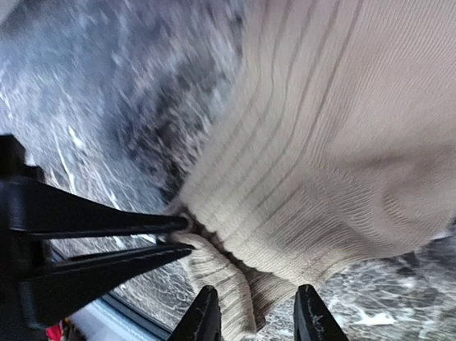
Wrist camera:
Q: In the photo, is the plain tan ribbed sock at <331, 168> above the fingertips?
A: yes
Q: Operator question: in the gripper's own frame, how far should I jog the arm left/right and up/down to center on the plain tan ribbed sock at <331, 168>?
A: right 24 mm, then up 49 mm
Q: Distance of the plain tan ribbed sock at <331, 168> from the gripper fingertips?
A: 58 mm
